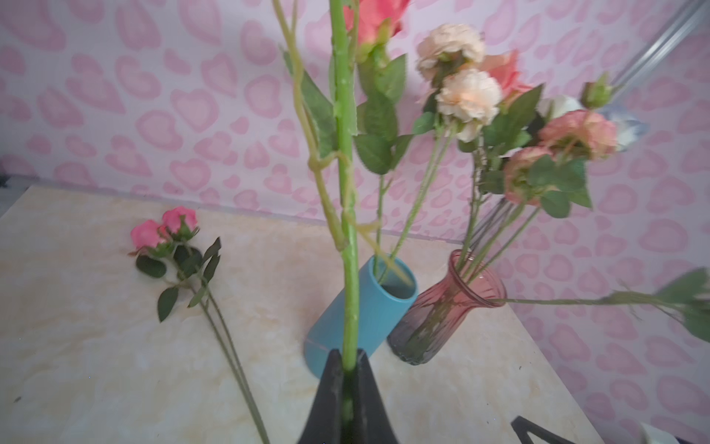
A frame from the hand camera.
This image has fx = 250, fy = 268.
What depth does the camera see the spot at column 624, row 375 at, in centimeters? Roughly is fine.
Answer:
Around 57 cm.
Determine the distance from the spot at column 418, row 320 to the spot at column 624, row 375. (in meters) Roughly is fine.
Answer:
They're about 0.56 m apart.
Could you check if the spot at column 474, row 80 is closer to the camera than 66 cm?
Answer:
Yes
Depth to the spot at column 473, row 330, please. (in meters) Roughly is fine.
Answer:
About 0.62 m from the camera.
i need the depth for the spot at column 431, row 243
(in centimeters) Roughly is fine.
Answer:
Roughly 81 cm.
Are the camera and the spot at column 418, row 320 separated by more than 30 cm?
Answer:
Yes
